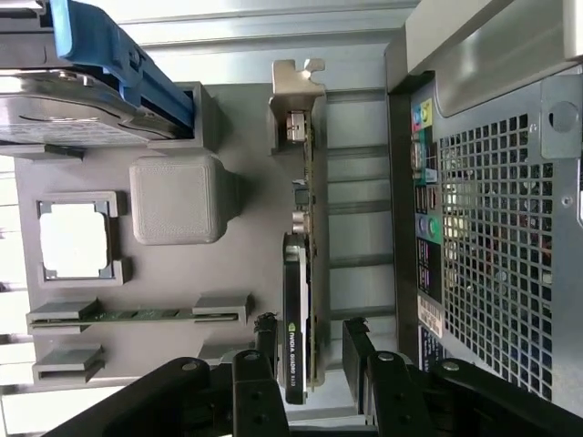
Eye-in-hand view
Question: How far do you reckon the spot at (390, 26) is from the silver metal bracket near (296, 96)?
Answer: Just about 6.3 in.

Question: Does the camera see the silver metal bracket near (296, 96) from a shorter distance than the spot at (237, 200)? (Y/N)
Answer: Y

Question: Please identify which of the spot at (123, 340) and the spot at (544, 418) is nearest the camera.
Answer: The spot at (544, 418) is closer.

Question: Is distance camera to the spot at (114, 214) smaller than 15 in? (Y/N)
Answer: Y

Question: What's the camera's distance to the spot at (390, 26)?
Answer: Roughly 9.8 in.

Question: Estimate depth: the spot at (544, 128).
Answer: Maybe 4.2 in.

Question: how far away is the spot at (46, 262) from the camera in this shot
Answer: Maybe 9.4 in.

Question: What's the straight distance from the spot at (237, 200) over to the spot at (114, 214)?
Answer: The distance is about 3.3 in.

